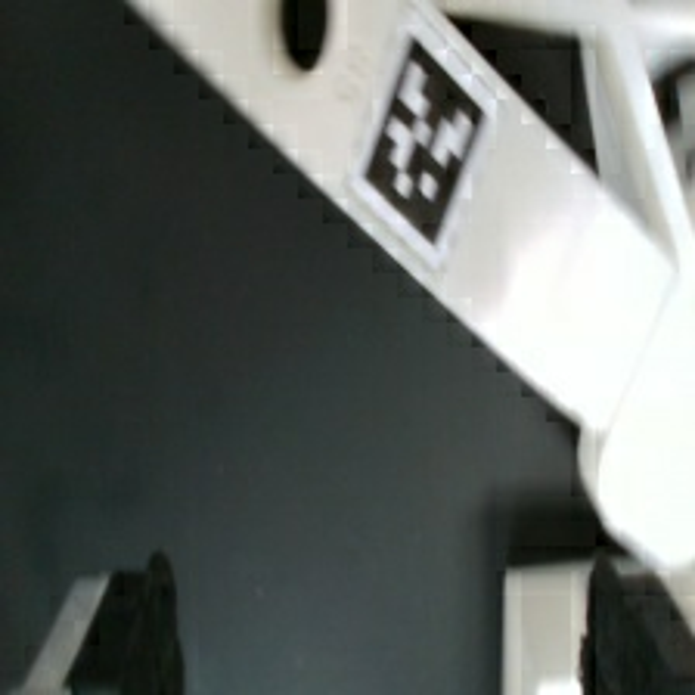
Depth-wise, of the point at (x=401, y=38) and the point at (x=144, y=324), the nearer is the point at (x=401, y=38).
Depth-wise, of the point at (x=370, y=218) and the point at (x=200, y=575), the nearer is the point at (x=370, y=218).
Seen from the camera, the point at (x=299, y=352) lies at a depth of 0.151 m.
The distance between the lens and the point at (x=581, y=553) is 0.164 m.
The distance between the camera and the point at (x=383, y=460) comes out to 0.158 m.
